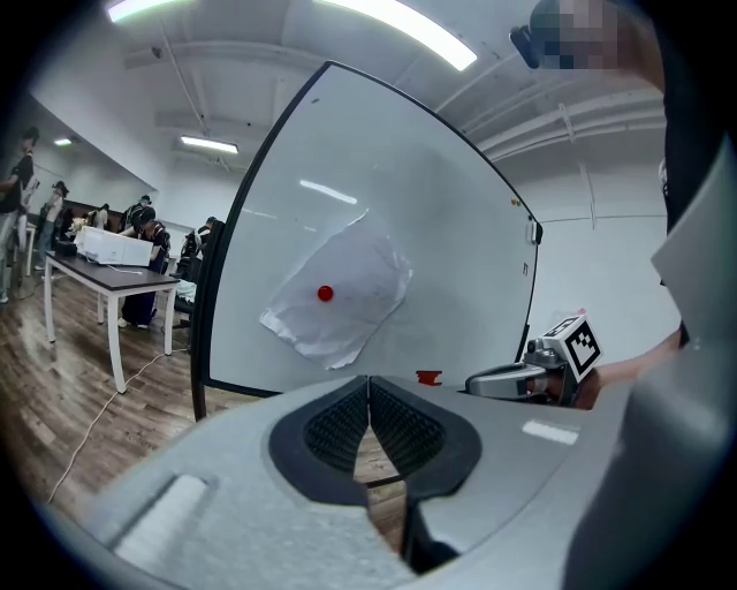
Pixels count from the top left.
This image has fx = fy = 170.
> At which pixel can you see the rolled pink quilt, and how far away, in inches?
Not in the image
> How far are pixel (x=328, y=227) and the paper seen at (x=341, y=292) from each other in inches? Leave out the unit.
5.3
